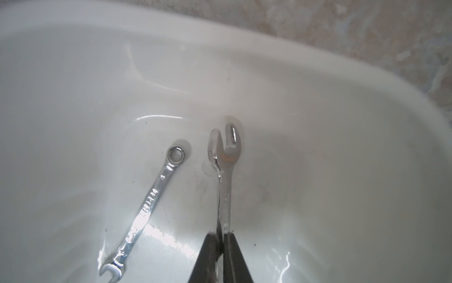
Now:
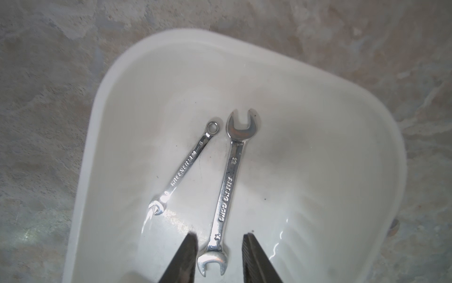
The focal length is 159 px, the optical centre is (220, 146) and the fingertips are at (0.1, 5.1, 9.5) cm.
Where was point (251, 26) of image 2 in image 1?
[208, 15]
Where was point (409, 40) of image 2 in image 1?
[403, 13]
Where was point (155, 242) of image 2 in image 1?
out of view
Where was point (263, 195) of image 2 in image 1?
[252, 235]
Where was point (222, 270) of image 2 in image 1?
out of view
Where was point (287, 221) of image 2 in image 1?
[289, 262]
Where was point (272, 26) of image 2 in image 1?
[234, 12]
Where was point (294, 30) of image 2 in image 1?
[263, 15]
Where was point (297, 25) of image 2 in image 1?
[267, 8]
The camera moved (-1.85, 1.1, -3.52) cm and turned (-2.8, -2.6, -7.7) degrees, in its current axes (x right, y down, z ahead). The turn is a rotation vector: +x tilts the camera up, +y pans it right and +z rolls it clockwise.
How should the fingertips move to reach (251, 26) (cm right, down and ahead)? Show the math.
Match in image 1: (208, 15)
Lens distortion: small
Without the rotation = (208, 15) rotated by (2.8, 2.6, 7.7) degrees = (234, 1)
Shift in y = 1 - 26 = -25 px
Pixels from centre = 1 - 146 = -145 px
Depth = (focal length * move down - pixels from centre * move ahead) / shift = (159 * 1.1 - (-145) * (-3.52)) / (-25) = (174.9 - 510.4) / (-25) = -335.5 / (-25) = 13.4 cm
Right of the camera: about 2.6 cm
Down from the camera: about -9.5 cm
From the fingertips = (right, down, depth) - fingertips = (2.6, -9.5, 13.4) - (0.1, 5.1, 9.5) = (2.5, -14.6, 3.9) cm
Would the fingertips close on that exact spot? no
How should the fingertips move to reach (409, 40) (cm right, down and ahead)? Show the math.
Match in image 1: (403, 13)
Lens distortion: small
Without the rotation = (403, 13) rotated by (2.8, 2.6, 7.7) degrees = (448, 20)
Shift in x = 448 - 409 = 39 px
Pixels from centre = 448 - 220 = 228 px
Depth = (focal length * move right - pixels from centre * move ahead) / shift = (159 * (-1.85) - 228 * (-3.52)) / 39 = (-294.15 - (-802.56)) / 39 = 508.41 / 39 = 13.0 cm
Right of the camera: about 15.5 cm
Down from the camera: about -8.1 cm
From the fingertips = (right, down, depth) - fingertips = (15.5, -8.1, 13.0) - (0.1, 5.1, 9.5) = (15.4, -13.2, 3.5) cm
Would the fingertips close on that exact spot? no
